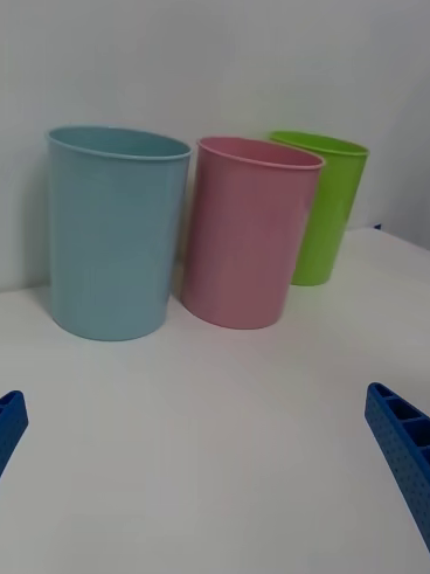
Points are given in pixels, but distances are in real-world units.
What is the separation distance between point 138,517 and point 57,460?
82 millimetres

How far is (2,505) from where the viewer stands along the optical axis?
0.32 m

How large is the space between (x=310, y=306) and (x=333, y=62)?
1.343 ft

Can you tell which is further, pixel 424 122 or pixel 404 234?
pixel 404 234

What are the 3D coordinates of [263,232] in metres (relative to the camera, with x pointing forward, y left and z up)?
(0.530, -0.056, 0.063)

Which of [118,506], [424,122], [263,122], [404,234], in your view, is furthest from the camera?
[404,234]

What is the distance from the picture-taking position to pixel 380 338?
62.0 centimetres

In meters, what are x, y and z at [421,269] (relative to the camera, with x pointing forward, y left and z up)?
(0.864, -0.384, 0.033)

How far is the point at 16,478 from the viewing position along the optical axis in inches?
13.53

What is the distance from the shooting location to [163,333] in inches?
21.79

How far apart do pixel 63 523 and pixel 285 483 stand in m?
0.18

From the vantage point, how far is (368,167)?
3.100ft

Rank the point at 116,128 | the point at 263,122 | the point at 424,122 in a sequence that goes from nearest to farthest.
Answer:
the point at 116,128 → the point at 263,122 → the point at 424,122

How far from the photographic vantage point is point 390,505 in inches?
15.23

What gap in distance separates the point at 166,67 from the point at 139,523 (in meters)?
0.51

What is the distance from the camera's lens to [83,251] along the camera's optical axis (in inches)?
18.42

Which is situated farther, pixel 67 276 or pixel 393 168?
pixel 393 168

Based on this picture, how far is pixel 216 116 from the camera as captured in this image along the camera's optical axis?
2.137ft

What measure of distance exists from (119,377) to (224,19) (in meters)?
0.47

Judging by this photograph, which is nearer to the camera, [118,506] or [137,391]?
[118,506]

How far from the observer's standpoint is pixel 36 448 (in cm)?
37.3

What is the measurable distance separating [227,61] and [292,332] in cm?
37.9

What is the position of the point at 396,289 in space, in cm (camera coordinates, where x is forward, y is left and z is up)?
(77.0, -30.1, -0.3)
